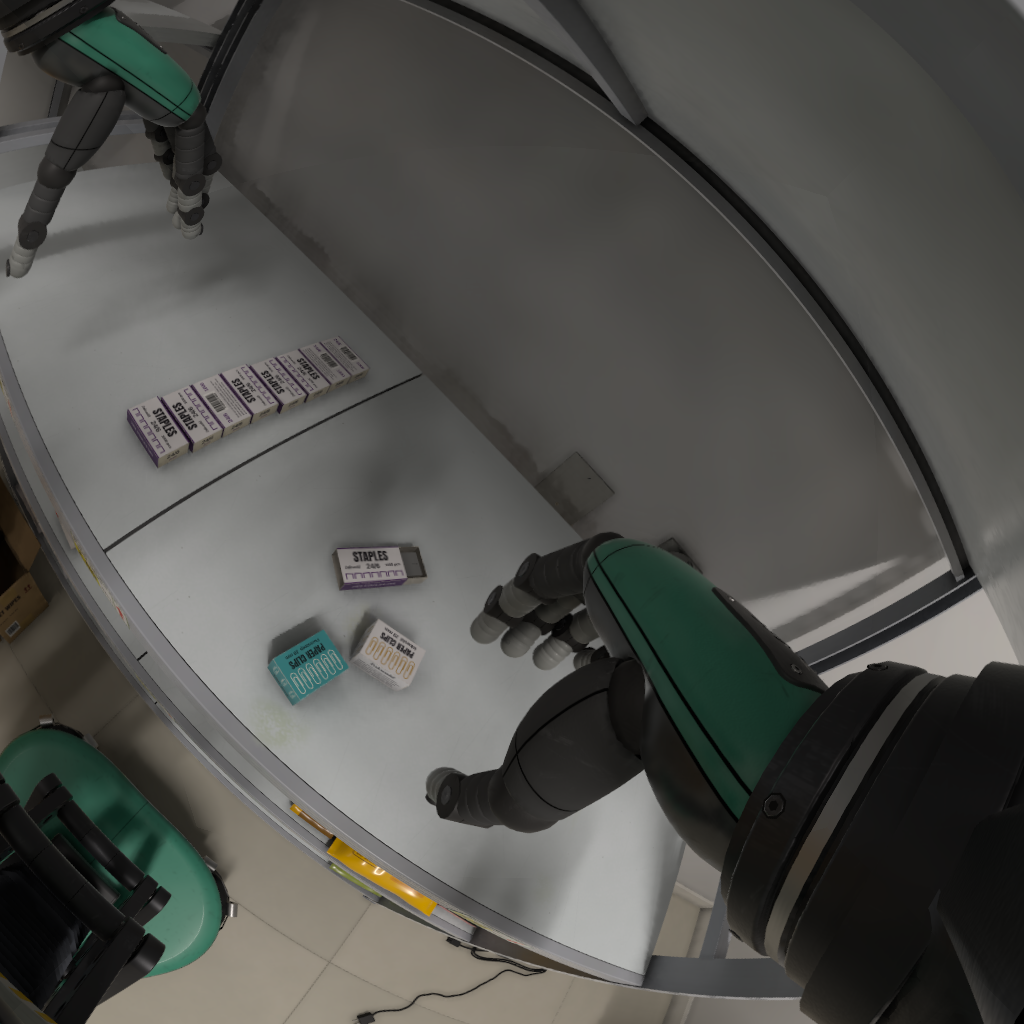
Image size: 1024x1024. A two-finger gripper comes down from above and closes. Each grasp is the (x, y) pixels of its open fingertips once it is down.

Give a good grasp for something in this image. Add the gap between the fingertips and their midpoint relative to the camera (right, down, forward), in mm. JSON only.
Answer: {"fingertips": [[285, 640], [325, 700]], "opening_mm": 60, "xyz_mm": [-171, 131, 346]}

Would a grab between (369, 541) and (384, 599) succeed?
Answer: Yes

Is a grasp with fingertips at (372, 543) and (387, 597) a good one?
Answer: Yes

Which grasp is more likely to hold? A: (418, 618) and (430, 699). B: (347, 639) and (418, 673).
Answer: B

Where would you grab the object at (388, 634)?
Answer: [[379, 616], [389, 702]]

